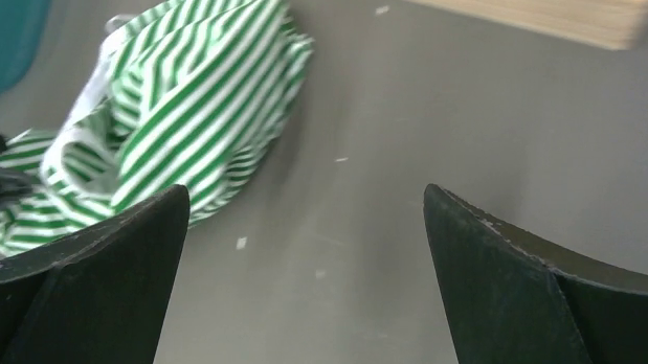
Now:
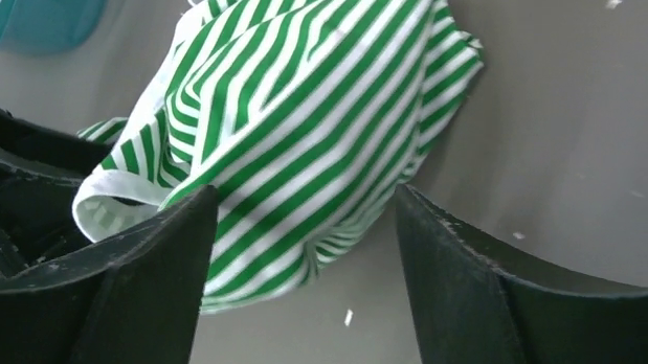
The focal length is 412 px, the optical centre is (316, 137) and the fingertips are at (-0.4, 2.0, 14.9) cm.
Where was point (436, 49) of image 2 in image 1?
[289, 43]
